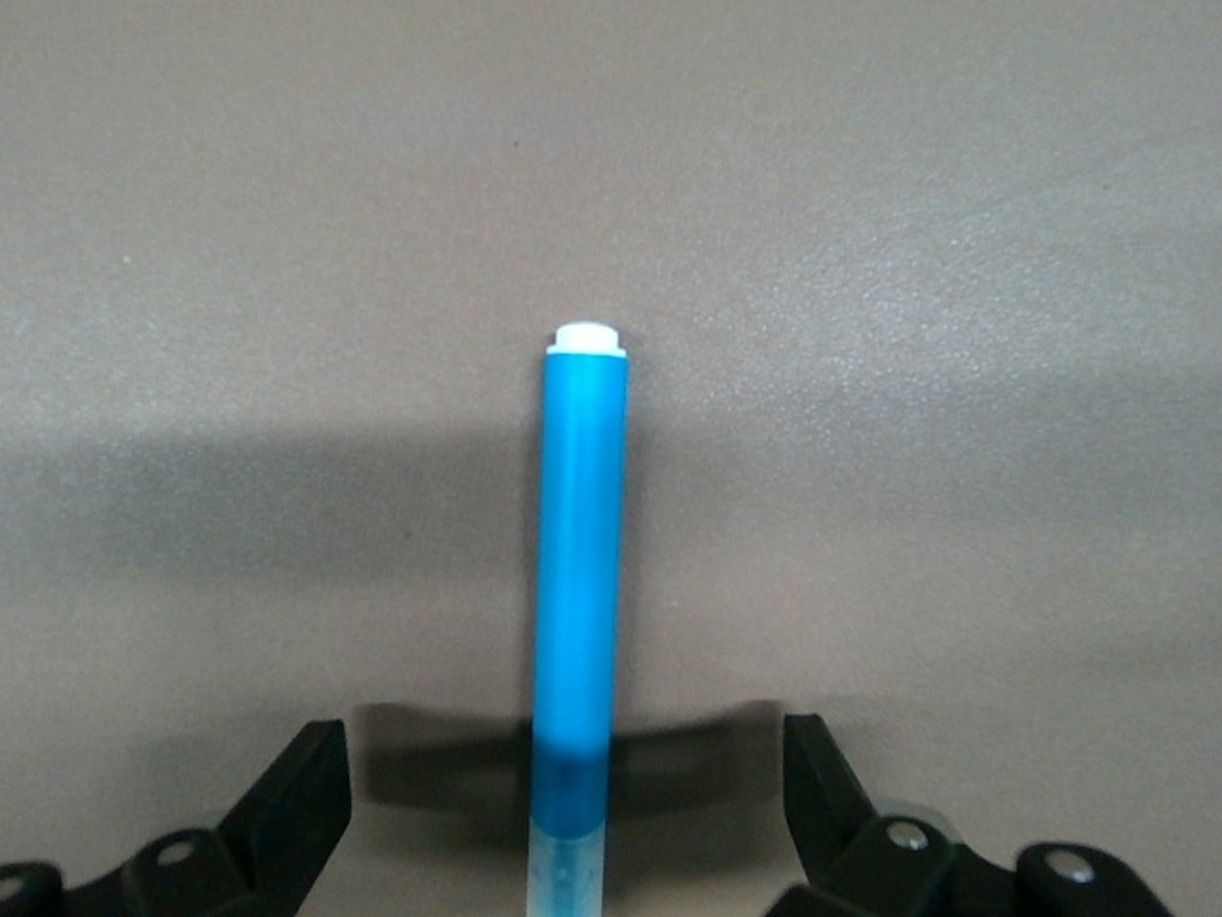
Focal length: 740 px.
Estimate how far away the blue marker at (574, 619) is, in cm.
13.6
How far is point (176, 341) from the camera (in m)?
0.146
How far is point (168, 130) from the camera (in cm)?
14.3
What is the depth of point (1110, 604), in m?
0.151
